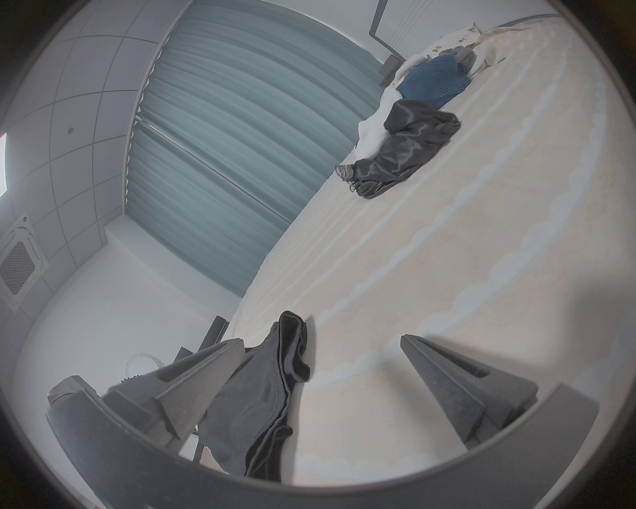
the point at (250,168) depth estimate: 1493 mm
the point at (448,271) range from camera: 102 mm
depth to the point at (431,249): 125 mm
the point at (412,275) depth from viewpoint: 129 mm
the point at (330,140)/the point at (406,235) farther from lens: the point at (330,140)
